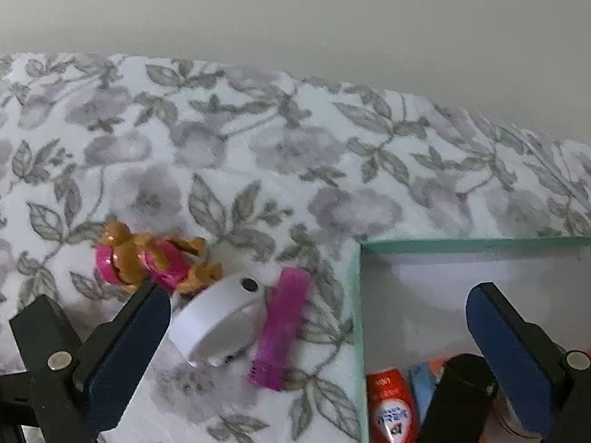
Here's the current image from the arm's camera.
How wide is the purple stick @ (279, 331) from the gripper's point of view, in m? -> 0.024 m
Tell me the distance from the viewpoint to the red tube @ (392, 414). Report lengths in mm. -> 162 mm
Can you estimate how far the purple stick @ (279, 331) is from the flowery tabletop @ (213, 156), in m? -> 0.155 m
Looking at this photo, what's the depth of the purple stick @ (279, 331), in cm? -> 20.1 cm
